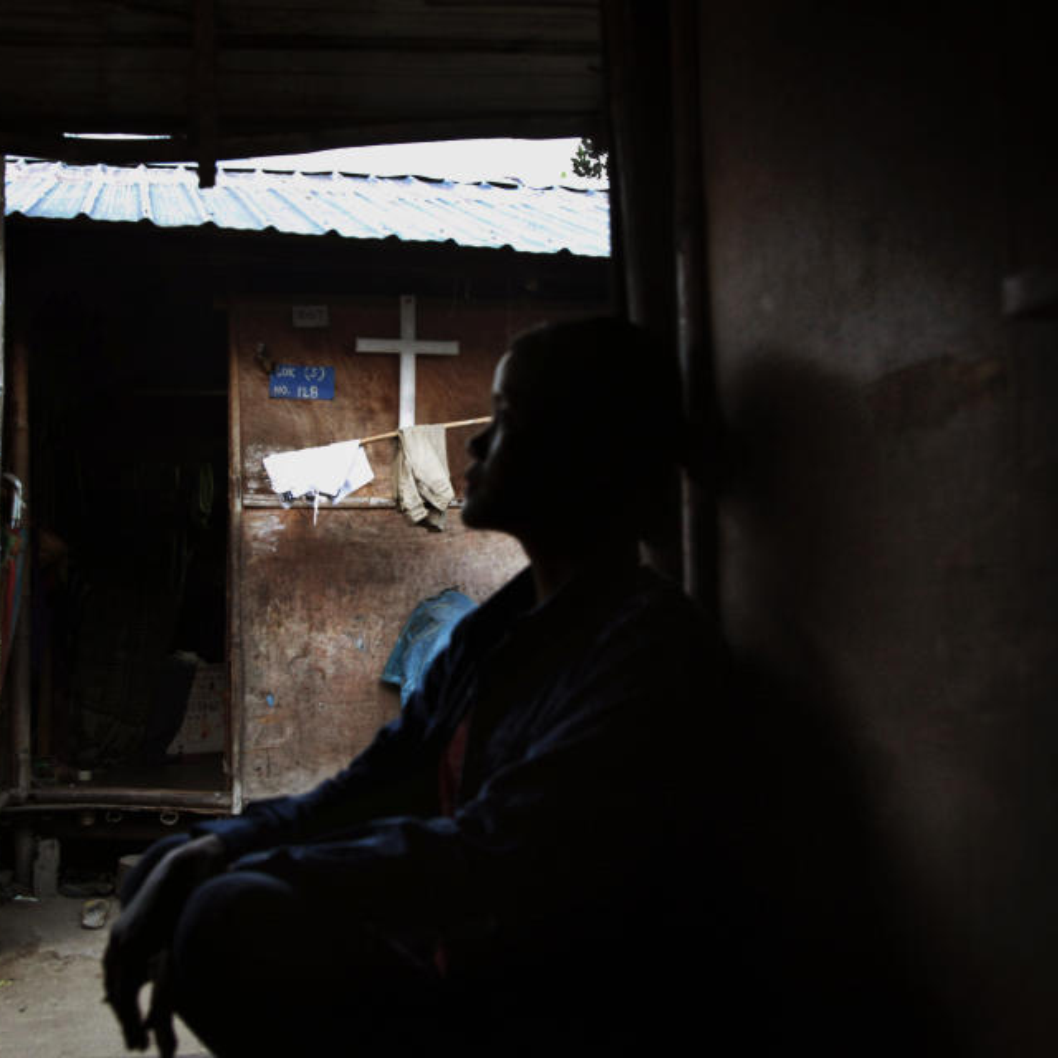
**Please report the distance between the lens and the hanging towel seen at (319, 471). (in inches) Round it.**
~175 in

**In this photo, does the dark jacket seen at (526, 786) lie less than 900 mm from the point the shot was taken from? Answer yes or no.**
no

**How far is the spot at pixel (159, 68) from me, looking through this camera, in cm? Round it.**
~246 cm

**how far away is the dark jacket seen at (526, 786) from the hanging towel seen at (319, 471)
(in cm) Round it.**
~279 cm

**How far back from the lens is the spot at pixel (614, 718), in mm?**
~1726 mm

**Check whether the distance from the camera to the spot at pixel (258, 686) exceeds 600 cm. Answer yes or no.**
no

